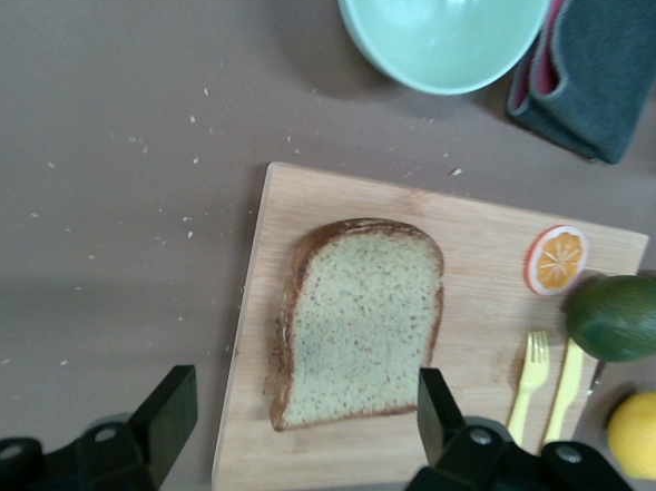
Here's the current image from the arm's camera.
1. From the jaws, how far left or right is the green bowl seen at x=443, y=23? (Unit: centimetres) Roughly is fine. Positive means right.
7
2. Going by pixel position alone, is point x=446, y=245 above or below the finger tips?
above
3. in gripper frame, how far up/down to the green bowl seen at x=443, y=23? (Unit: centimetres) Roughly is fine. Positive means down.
-17
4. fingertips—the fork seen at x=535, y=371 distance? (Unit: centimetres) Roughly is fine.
26
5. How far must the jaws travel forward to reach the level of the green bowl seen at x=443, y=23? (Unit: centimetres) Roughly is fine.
11
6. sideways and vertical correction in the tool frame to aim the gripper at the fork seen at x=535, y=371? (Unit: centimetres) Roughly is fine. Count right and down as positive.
(17, 8)
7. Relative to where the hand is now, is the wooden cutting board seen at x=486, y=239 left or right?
right
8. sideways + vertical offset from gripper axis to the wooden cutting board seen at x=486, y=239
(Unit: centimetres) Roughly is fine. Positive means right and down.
(12, -3)
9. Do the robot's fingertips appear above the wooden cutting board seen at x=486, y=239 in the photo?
no
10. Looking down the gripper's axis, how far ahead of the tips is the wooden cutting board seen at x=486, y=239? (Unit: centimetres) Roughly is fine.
15
